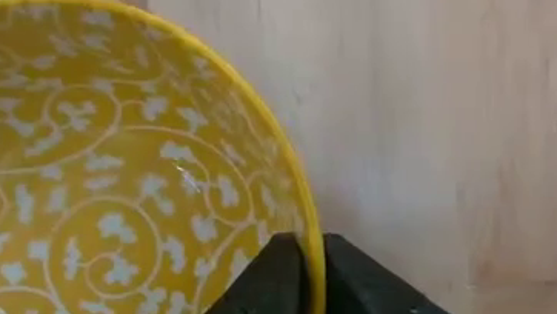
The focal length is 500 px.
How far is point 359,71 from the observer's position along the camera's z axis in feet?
0.50

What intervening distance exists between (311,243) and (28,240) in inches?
3.51

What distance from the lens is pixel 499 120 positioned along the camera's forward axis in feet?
0.49

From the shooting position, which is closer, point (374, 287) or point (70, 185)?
point (374, 287)

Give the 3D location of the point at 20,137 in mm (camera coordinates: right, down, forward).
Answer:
(-71, -5, 135)

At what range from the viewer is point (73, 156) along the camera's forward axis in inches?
5.46

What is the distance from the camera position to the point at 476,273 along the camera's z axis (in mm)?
143

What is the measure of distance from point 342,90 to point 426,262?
5.6 cm

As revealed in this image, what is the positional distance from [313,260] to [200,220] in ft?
0.17

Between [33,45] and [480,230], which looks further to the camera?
[480,230]

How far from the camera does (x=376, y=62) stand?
0.503ft

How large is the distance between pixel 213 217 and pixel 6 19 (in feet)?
0.23

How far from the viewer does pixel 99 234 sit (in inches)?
5.50

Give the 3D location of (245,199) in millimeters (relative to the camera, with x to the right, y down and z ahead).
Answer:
(-9, 11, 129)

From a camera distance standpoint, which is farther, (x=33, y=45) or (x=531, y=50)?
(x=531, y=50)

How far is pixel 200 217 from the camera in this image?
0.14 meters

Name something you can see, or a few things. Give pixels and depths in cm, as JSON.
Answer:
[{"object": "yellow bowl", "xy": [30, 196], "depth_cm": 13.8}]

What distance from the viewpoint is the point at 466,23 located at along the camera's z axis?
0.505 ft
